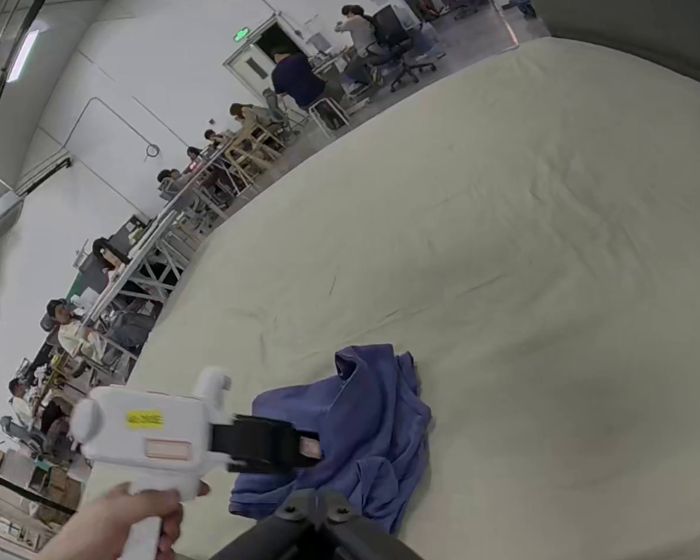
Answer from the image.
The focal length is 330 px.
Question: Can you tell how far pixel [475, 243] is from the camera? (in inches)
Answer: 18.1 inches

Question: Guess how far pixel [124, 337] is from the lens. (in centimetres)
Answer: 234.2 centimetres

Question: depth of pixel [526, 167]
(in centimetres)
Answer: 50.9 centimetres

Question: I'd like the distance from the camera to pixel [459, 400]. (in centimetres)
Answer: 31.5 centimetres

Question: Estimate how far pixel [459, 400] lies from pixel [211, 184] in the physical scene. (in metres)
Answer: 5.588 metres

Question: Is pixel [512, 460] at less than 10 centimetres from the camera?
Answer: no

